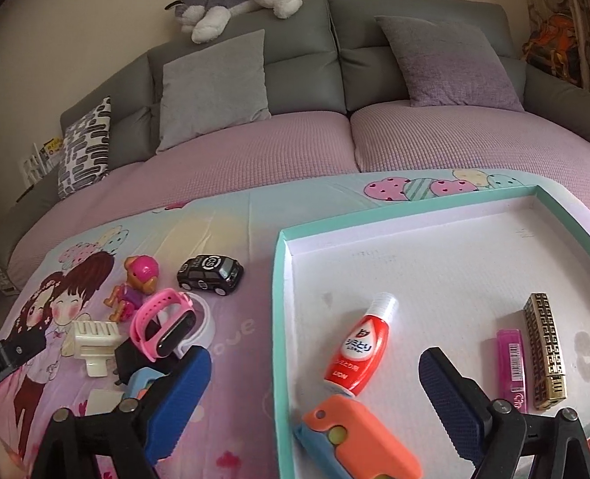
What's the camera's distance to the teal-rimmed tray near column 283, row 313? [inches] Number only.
7.0

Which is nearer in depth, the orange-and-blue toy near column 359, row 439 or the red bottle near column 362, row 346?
orange-and-blue toy

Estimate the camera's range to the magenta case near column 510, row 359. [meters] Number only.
0.116

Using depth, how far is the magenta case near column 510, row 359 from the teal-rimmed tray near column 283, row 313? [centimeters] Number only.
15.5

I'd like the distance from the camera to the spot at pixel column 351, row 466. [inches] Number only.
3.9

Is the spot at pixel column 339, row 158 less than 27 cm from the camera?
nope

